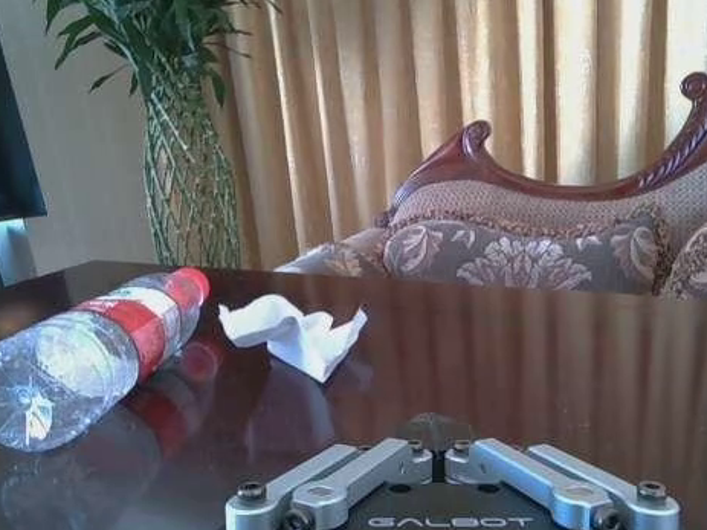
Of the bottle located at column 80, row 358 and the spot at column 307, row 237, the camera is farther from the spot at column 307, row 237.
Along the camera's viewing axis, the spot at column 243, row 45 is 2.63 m out.
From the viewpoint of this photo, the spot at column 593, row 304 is 0.44 m away.
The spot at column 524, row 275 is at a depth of 1.39 m.
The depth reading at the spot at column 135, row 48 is 1.98 m.
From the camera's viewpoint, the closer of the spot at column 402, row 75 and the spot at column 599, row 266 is the spot at column 599, row 266.
